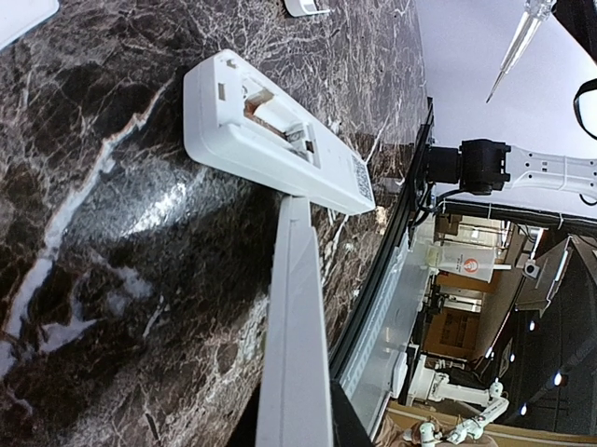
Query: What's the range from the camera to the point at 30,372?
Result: Maybe 6.2 centimetres.
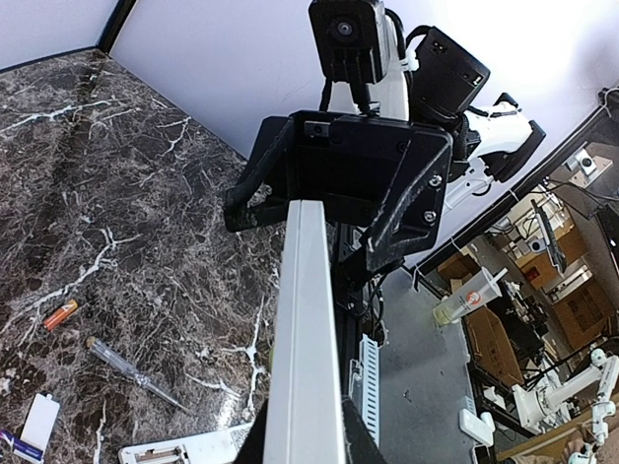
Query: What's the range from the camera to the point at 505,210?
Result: Maybe 75.4 centimetres.
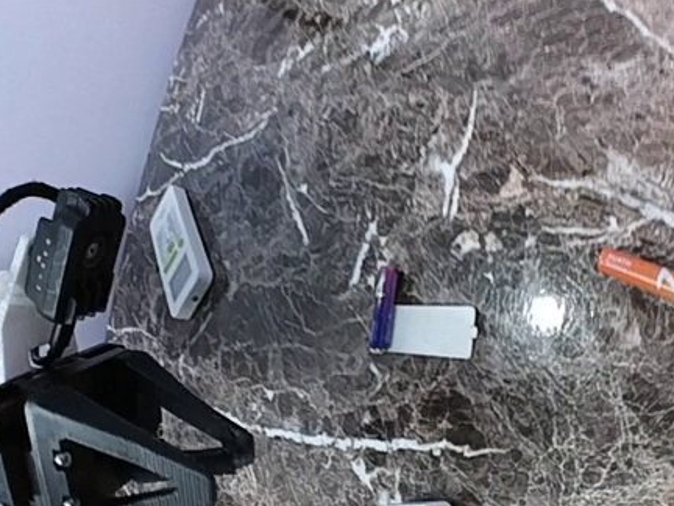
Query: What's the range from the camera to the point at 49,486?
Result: Maybe 17.9 centimetres.
